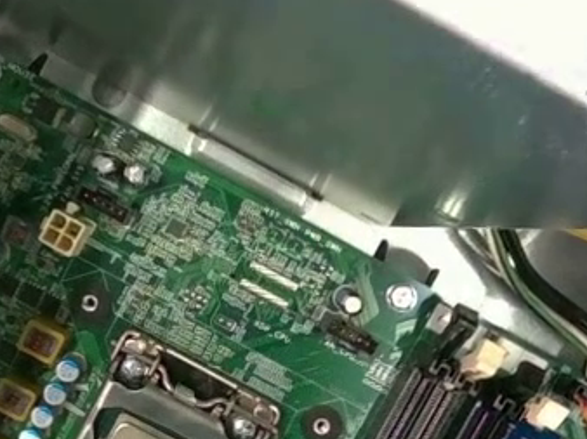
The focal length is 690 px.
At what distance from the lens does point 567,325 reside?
20.3 centimetres

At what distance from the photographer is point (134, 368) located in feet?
0.621

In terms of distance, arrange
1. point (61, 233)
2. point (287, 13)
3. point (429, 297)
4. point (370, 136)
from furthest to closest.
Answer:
point (429, 297) → point (61, 233) → point (370, 136) → point (287, 13)

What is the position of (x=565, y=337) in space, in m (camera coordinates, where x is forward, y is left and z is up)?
(0.211, -0.080, -0.036)

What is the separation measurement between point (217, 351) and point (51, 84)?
0.090 m

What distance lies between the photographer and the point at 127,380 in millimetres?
189

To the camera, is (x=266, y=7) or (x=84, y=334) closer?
(x=266, y=7)

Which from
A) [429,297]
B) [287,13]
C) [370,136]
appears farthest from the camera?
[429,297]

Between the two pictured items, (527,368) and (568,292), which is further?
(568,292)

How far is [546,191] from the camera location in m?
0.086

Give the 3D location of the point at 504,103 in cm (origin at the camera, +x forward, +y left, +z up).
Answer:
(6.6, -1.9, 1.0)

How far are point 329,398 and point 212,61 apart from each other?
0.392 ft

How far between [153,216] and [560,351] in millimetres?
127

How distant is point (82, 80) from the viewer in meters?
0.199

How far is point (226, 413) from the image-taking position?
0.192 m

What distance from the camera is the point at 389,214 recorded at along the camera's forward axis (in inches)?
6.67

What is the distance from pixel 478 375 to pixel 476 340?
1.4cm

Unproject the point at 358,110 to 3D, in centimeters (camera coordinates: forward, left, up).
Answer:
(9.4, -0.8, 1.4)

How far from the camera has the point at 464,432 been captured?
0.196m

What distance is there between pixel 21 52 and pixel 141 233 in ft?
0.210

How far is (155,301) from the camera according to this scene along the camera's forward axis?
193mm

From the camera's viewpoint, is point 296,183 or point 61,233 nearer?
point 61,233

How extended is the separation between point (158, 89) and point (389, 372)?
0.103 meters
